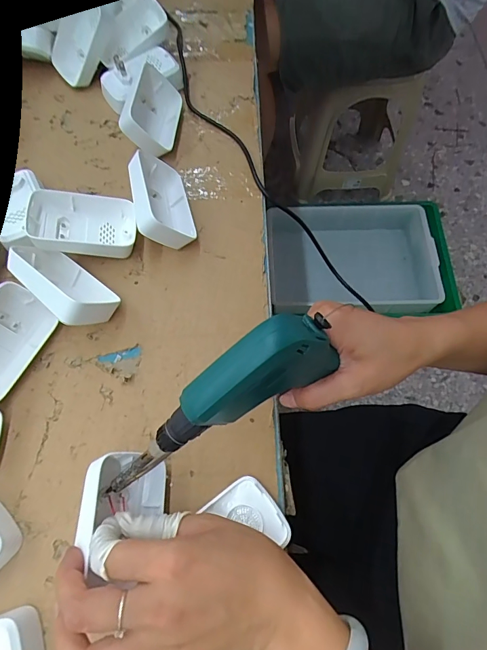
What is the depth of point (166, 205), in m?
0.37
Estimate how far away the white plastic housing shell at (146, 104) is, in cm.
43.3
